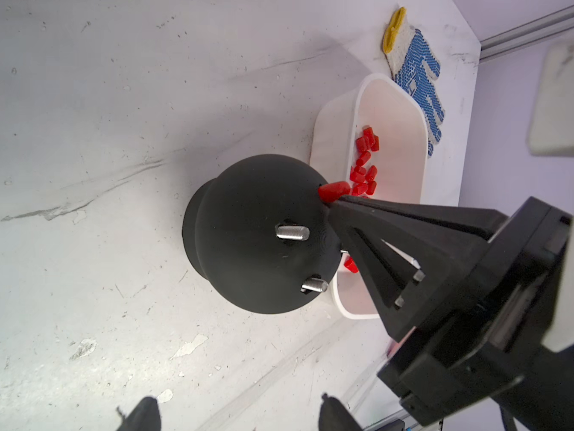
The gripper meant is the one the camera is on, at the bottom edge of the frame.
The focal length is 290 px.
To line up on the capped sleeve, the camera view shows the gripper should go up.
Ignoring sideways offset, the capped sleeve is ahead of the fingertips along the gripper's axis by 119 mm.
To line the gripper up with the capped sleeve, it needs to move 57 mm to the right.
